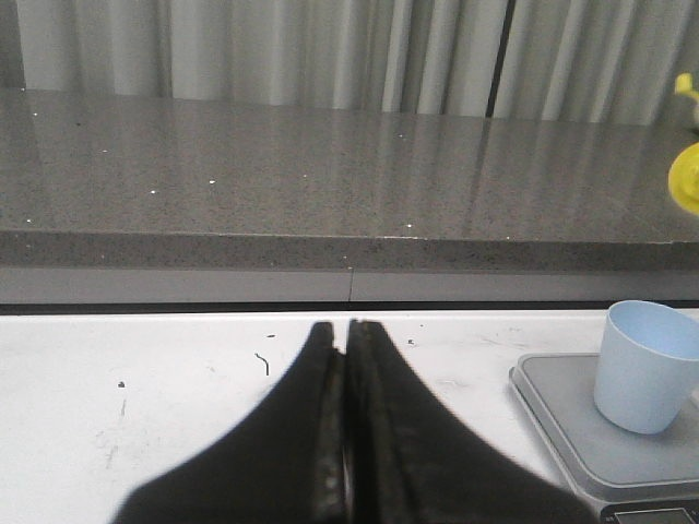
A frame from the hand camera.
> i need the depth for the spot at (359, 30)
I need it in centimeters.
110.9
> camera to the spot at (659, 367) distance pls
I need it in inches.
15.1
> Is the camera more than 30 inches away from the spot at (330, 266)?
no
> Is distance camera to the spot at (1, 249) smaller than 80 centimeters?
yes
